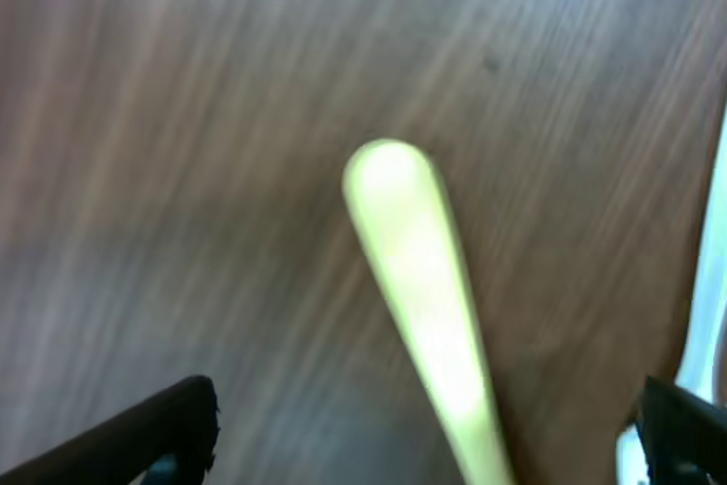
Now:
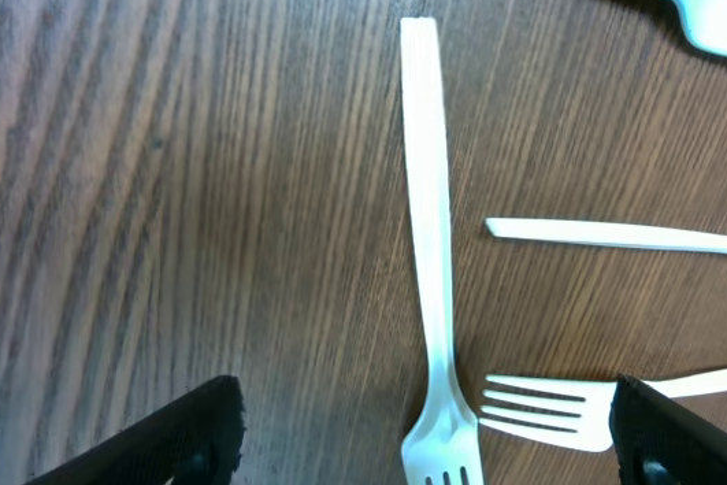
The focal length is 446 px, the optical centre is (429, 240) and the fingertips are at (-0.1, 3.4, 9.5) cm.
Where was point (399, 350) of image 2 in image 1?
[649, 324]
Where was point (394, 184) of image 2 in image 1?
[701, 141]
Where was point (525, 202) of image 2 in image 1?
out of view
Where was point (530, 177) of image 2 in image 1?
out of view
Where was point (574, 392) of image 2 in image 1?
out of view
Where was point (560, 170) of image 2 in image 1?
out of view
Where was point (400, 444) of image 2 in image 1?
[616, 440]
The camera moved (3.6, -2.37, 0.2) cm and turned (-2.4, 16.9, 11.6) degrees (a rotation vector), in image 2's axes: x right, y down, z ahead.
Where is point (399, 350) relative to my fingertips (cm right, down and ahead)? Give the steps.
Match in image 1: (649, 324)
Lens distortion: small
With the camera's turn undone = (649, 324) rotated by (2.4, -16.9, -11.6) degrees = (512, 269)
Shift in x = 512 − 399 = 113 px
Pixels from centre = 512 − 429 = 83 px
Depth = (focal length × move right − pixels from centre × move ahead) / shift = (446 × 3.6 − 83 × 0.2) / 113 = (1605.6 − 16.6) / 113 = 1589 / 113 = 14.1 cm
Right of the camera = (x − centre x) × depth / focal length = (399 − 429) × 14.1 / 446 = -0.9 cm
Down from the camera = (y − centre y) × depth / focal length = (350 − 240) × 14.1 / 446 = 3.5 cm
Offset = (right, down, depth) − fingertips = (-0.9, 3.5, 14.1) − (-0.1, 3.4, 9.5) = (-0.8, 0.1, 4.6) cm
Is that point where the fingertips would close? no
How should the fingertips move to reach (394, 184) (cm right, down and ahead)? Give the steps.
Match in image 1: (701, 141)
Lens distortion: small
With the camera's turn undone = (701, 141) rotated by (2.4, -16.9, -11.6) degrees = (523, 99)
Shift in x = 523 − 394 = 129 px
Pixels from centre = 523 − 429 = 94 px
Depth = (focal length × move right − pixels from centre × move ahead) / shift = (446 × 3.6 − 94 × 0.2) / 129 = (1605.6 − 18.8) / 129 = 1586.8 / 129 = 12.3 cm
Right of the camera = (x − centre x) × depth / focal length = (394 − 429) × 12.3 / 446 = -1.0 cm
Down from the camera = (y − centre y) × depth / focal length = (184 − 240) × 12.3 / 446 = -1.5 cm
Offset = (right, down, depth) − fingertips = (-1.0, -1.5, 12.3) − (-0.1, 3.4, 9.5) = (-0.9, -4.9, 2.8) cm
Is that point where the fingertips would close? no
